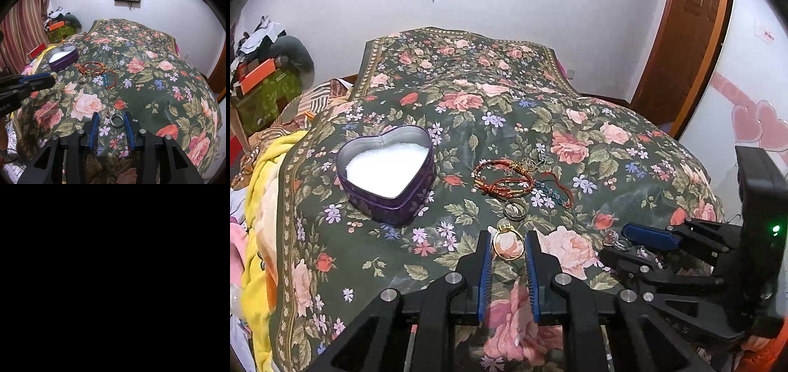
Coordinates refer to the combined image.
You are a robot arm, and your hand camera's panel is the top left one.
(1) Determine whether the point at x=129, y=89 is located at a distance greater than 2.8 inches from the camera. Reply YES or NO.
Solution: YES
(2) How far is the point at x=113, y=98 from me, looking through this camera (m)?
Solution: ~0.145 metres
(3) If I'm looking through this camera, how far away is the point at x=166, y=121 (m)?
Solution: ~0.079 metres
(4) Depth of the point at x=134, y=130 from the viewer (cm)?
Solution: ~8.0 centimetres
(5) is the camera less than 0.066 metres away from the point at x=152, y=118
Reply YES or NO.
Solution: NO
